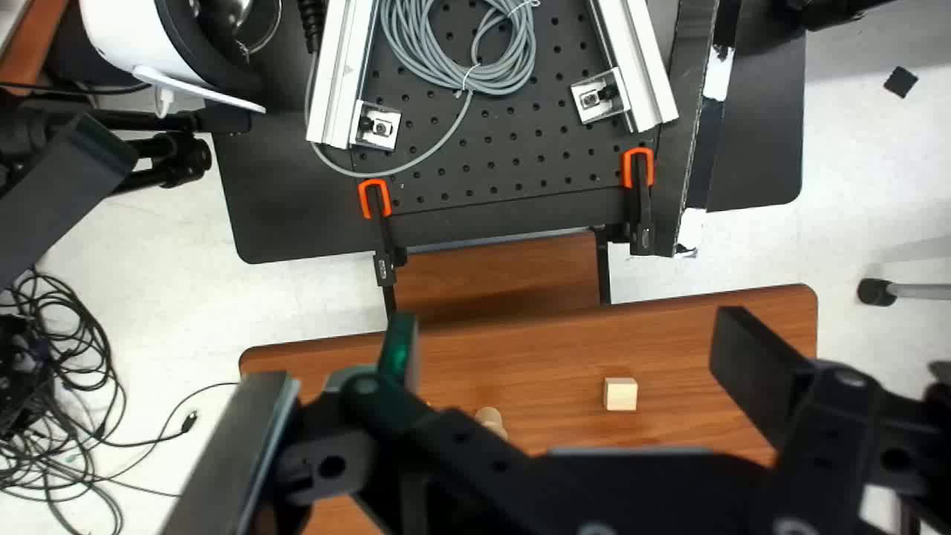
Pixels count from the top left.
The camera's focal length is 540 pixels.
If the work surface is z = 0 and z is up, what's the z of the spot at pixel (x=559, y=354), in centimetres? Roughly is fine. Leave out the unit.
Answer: 0
